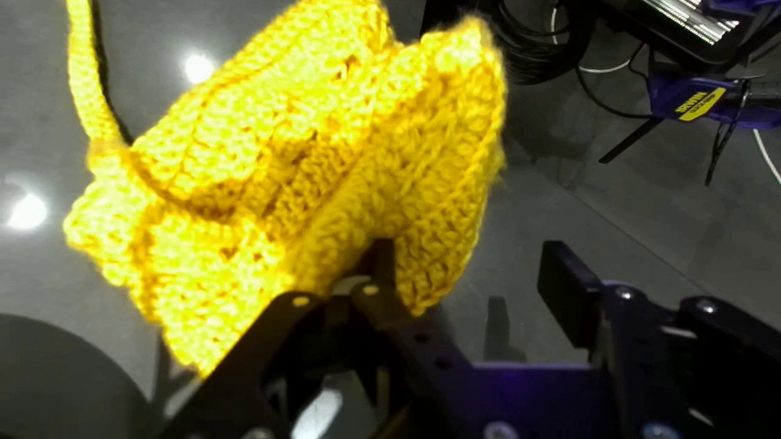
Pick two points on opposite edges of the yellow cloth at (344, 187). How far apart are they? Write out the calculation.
True span ≈ 14.9 cm
Endpoints: (87, 187), (488, 187)
Span in the image = 488 − 87 = 401 px
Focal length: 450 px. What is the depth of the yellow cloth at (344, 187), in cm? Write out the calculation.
Distance = focal length × true span / span in the image = 450 × 14.9 / 401 = 16.7 cm
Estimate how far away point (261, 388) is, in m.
0.087
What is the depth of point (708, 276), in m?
1.191
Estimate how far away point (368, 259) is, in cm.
15.5
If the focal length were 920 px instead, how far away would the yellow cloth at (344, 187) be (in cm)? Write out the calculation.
Distance = focal length × true span / span in the image = 920 × 14.9 / 401 = 34.2 cm
